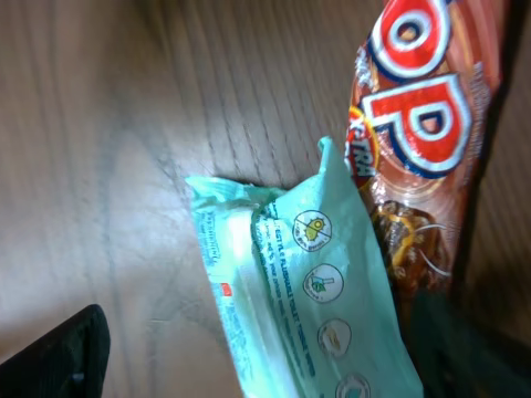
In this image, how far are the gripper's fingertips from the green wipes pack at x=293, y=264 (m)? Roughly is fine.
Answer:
0.03
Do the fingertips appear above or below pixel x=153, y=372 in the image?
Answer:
above
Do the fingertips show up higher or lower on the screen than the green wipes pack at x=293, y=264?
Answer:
lower
